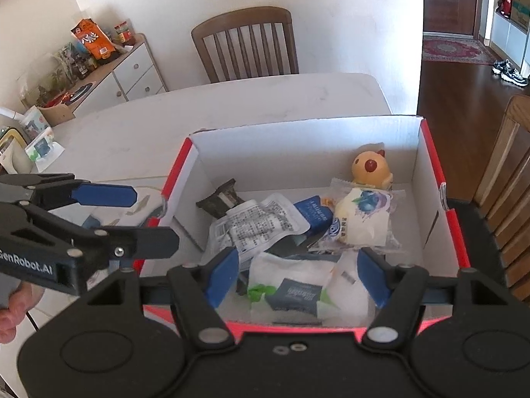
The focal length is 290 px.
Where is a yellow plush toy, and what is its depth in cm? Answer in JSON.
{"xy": [370, 167], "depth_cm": 29.2}
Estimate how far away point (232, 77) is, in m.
1.257
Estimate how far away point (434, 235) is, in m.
0.248
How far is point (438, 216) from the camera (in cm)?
23.5
